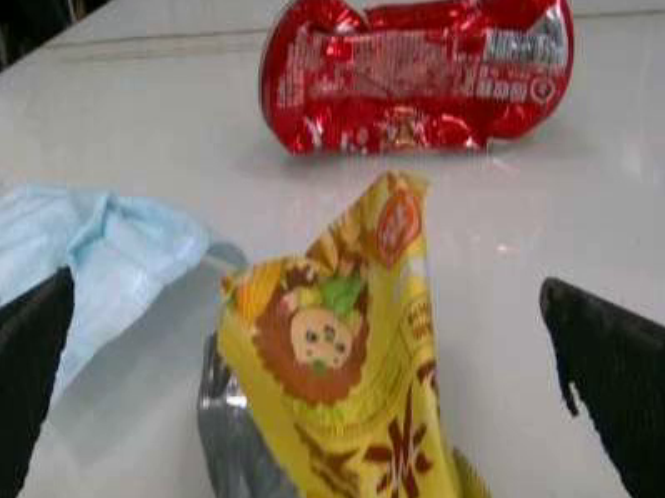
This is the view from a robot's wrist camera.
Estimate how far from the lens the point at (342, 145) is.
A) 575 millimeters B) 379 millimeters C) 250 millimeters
C)
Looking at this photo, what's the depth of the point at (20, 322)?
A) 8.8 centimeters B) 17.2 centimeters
A)
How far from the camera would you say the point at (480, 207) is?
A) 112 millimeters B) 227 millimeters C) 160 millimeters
B)
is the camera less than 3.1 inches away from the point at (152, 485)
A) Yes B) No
B)
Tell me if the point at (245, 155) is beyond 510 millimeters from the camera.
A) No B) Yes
A)
